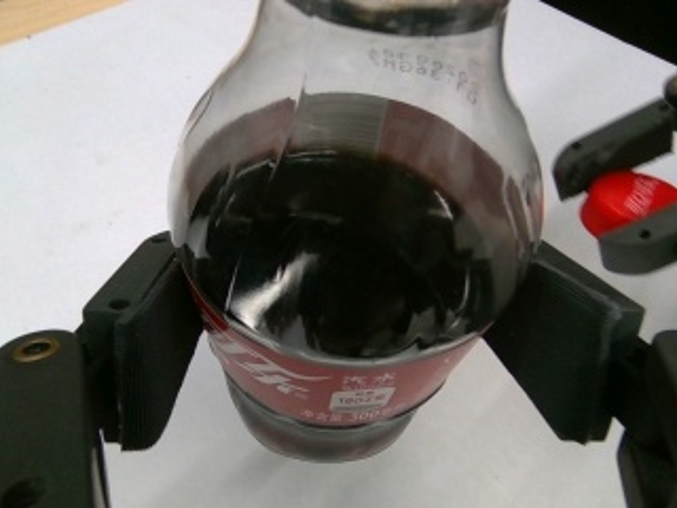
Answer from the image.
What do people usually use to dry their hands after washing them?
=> A towel
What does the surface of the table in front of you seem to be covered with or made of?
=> It has a smooth, plain white surface, though its exact material is hard to tell.
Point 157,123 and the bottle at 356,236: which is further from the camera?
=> My answer is point 157,123.
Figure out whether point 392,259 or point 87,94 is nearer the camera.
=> I'd say point 392,259.
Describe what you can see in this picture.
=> Two black gripper jaws are on either side of a clear bottle of dark liquid with a red label, above a white surface, while another gripper on the right holds a red cap.
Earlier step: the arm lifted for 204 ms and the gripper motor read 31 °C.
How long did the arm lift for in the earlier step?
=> The arm lifted for 204 ms.
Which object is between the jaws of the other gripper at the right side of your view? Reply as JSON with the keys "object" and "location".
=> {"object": "red cap", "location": "between the jaws of the gripper on the right"}
